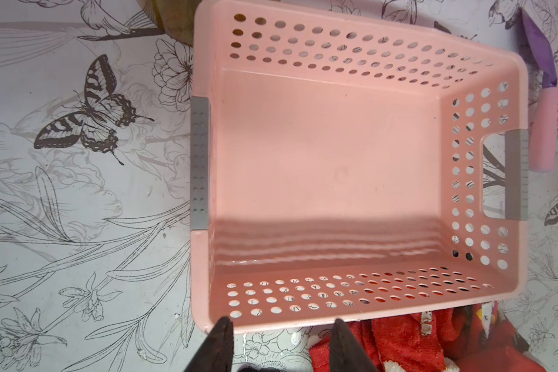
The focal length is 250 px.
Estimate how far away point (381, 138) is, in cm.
28.3
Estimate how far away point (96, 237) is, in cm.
21.6
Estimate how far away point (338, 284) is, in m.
0.232
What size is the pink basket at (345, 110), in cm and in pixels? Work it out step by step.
Actual size: about 21.2 cm
Edge pixels: (358, 319), (359, 17)
Apparent size = sqrt((359 - 358)^2 + (319 - 17)^2) = 302 px
